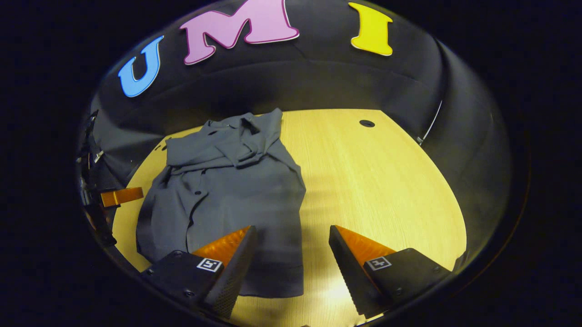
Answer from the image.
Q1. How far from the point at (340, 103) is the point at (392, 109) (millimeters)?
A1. 243 mm.

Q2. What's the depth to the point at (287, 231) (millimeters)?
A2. 195 mm.

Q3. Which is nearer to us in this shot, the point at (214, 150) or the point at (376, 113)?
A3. The point at (214, 150).

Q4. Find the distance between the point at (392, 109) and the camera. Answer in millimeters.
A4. 466 mm.

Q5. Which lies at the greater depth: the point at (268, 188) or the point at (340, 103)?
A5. The point at (340, 103).

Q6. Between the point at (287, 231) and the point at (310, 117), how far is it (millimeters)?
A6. 422 mm.

